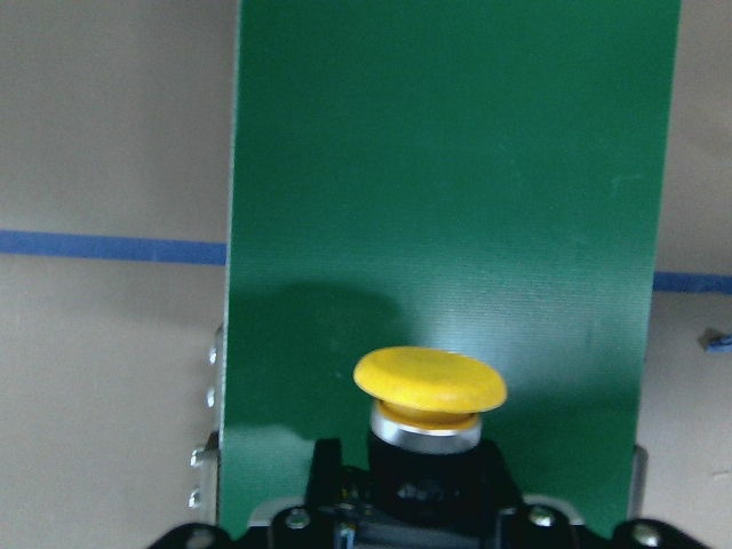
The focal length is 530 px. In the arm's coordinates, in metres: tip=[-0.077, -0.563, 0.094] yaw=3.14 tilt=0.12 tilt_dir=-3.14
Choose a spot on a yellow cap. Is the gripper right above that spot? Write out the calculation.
Yellow cap: at (430, 388)
Going straight down, the gripper lands at: (409, 466)
Gap right in the image ≈ 0.001 m
Gap up in the image ≈ 0.032 m
Image right, in the arm's axes = (cos(yaw), sin(yaw)) = (cos(3.14), sin(3.14)) = (-1.000, 0.002)
Image up, in the arm's axes = (-sin(yaw), cos(yaw)) = (-0.002, -1.000)
Move = gap right × image right + gap up × image up = 0.001 × (-1.000, 0.002) + 0.032 × (-0.002, -1.000) = (-0.001, -0.032) m
Goal = tip + move = (-0.077, -0.563) + (-0.001, -0.032) = (-0.078, -0.595) m
Length of the move = √((-0.001)² + (-0.032)²) = 0.032 m
Lined up (within 0.02 m)? 0.032 ≥ 0.02, so no
